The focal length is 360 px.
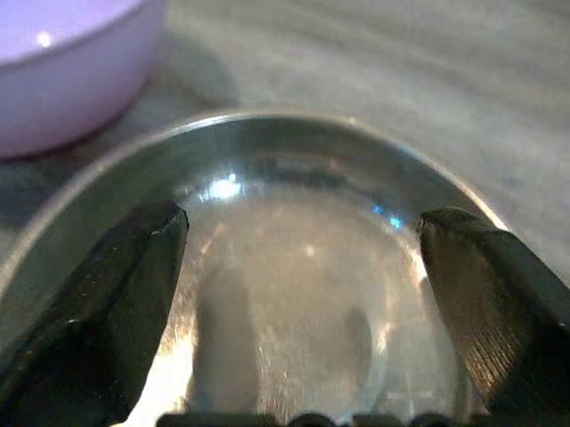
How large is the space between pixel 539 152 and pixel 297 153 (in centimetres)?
12.7

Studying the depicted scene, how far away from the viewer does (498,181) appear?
0.167 meters

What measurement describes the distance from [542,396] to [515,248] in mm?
26

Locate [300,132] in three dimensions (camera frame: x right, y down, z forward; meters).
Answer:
(0.007, -0.030, 0.144)

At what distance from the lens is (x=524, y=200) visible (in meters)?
0.161

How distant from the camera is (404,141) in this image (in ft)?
0.481

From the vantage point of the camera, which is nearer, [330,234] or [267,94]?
[330,234]

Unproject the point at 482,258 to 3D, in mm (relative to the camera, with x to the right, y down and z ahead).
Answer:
(39, 10, 71)

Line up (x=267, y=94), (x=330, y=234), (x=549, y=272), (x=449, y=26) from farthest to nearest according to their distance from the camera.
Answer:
(x=449, y=26), (x=267, y=94), (x=330, y=234), (x=549, y=272)

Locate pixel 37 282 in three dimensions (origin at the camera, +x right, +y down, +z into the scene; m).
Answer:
(-0.072, 0.022, 0.106)

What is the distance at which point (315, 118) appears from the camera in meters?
0.142

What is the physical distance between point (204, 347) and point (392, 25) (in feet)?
0.758

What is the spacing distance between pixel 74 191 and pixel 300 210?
8.0 cm

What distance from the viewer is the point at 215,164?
0.466 feet

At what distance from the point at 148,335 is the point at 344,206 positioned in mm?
95

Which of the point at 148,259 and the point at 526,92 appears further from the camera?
the point at 526,92

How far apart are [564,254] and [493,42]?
0.161 meters

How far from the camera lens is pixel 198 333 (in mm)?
123

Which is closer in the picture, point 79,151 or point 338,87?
point 79,151

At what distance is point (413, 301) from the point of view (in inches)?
5.05

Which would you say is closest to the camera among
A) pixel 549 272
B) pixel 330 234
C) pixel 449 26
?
pixel 549 272

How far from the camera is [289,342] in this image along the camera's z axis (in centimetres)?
12.2

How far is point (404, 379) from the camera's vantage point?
0.116 m
